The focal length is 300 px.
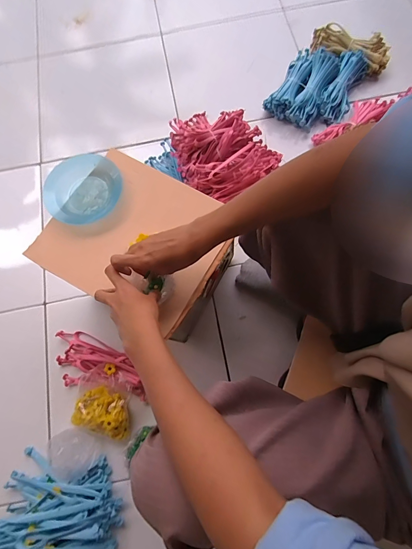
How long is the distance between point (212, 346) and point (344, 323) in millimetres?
327

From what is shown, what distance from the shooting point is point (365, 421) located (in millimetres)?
385

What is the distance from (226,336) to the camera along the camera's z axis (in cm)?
69.4

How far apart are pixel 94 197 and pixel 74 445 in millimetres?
482

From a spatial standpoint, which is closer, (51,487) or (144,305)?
(144,305)

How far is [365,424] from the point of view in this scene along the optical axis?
38.3cm

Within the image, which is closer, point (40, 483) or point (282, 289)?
point (282, 289)

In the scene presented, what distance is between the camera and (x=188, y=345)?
680 millimetres

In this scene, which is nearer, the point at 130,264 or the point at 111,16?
the point at 130,264

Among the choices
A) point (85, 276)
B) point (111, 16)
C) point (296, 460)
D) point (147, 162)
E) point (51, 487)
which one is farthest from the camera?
point (111, 16)

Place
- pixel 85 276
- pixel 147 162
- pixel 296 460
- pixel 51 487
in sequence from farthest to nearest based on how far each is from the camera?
pixel 147 162
pixel 51 487
pixel 85 276
pixel 296 460

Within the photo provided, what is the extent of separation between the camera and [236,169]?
0.701 meters

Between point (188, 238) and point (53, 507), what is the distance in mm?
568

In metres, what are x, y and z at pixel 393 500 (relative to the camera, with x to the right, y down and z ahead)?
(0.219, 0.263, 0.358)

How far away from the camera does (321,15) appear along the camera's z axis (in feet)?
3.072

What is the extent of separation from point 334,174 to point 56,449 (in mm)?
688

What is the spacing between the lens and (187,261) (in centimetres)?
39.6

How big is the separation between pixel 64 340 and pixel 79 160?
0.400 m

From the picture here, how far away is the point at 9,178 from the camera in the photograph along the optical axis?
2.728ft

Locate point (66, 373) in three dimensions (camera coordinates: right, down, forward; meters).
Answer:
(-0.307, 0.217, 0.686)

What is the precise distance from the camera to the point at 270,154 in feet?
2.254

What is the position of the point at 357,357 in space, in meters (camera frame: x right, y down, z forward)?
(0.210, 0.115, 0.419)

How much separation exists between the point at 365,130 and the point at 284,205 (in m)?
0.097
